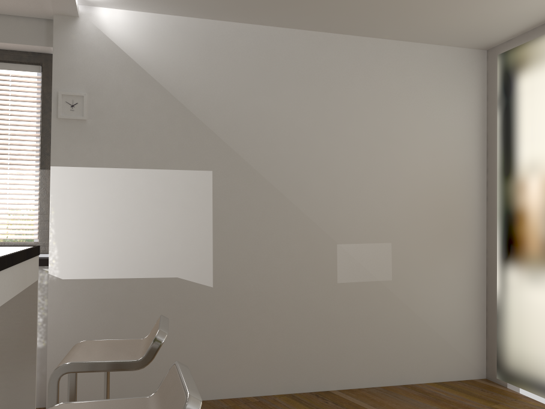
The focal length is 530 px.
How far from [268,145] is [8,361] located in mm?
2215

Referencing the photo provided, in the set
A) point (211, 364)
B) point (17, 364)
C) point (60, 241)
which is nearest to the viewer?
point (17, 364)

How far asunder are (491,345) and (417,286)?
32.0 inches

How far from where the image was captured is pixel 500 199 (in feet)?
14.1

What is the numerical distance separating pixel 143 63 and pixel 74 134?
69 centimetres

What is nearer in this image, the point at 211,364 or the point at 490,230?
the point at 211,364

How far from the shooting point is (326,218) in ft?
13.4

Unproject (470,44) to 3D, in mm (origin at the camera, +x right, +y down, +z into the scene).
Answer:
(1617, -1306, 4375)

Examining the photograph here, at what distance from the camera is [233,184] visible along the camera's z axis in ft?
12.8

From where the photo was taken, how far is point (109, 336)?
3630mm

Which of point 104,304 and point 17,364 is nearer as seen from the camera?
point 17,364

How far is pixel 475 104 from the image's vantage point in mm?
4484

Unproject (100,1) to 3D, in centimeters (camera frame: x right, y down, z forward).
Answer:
(-116, -136, 358)

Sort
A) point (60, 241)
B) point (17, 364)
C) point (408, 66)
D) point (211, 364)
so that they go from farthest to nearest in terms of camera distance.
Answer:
point (408, 66) > point (211, 364) > point (60, 241) > point (17, 364)

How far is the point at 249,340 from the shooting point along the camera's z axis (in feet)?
12.8

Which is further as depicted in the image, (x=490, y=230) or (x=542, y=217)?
(x=490, y=230)

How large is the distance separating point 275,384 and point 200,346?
2.13 feet

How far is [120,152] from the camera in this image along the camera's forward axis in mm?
3688

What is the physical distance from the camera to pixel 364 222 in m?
4.17

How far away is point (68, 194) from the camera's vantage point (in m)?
3.59

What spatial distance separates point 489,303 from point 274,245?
1.91 metres

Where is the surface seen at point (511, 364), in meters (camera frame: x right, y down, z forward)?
(1.85, 1.24, 4.13)

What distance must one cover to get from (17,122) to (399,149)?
12952 millimetres
